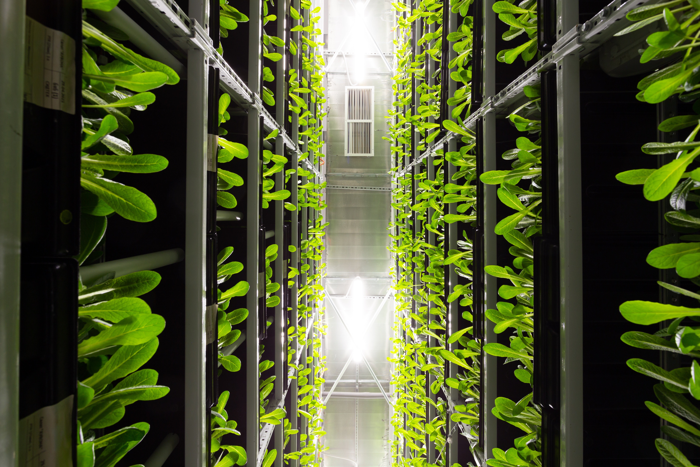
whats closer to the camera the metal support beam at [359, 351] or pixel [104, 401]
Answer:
Pixel [104, 401].
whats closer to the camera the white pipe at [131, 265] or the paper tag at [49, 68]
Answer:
The paper tag.
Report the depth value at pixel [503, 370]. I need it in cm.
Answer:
About 145.5 cm.
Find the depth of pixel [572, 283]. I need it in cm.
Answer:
About 105.0 cm.
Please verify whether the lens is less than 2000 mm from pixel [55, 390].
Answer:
Yes.
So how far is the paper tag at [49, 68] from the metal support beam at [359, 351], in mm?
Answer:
About 3846 mm.
